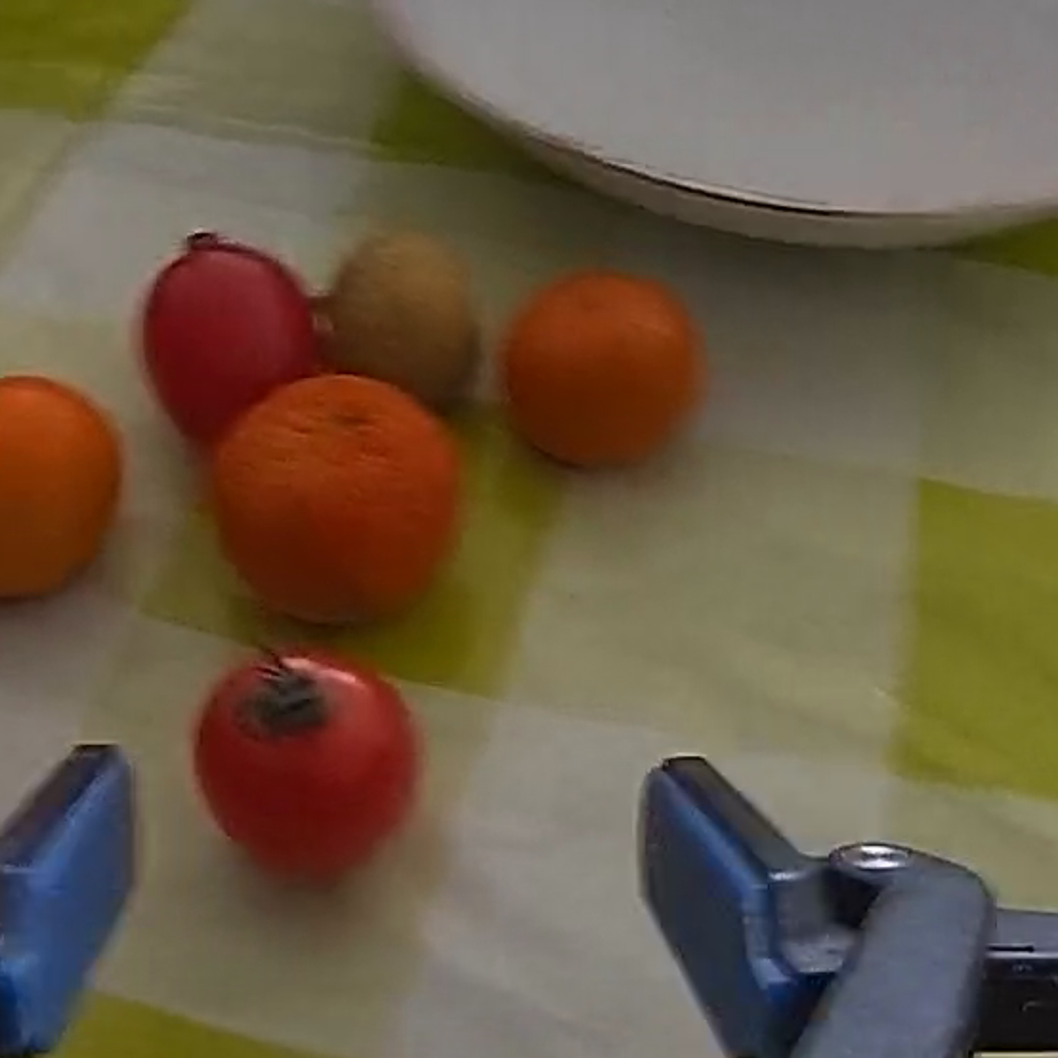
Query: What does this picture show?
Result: A gripper with blue-faced fingers is over a green and white checked cloth with orange fruits, a red tomato, a pinkish-red oval item, a brown fruit and a white dish.
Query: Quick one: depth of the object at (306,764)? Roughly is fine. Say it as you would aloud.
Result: sixteen centimetres
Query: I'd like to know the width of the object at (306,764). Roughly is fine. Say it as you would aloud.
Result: three centimetres
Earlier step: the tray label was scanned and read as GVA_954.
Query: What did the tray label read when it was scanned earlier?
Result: GVA_954
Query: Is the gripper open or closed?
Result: It is open.
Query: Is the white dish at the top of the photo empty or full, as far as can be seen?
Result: The part of the white dish in view is empty.
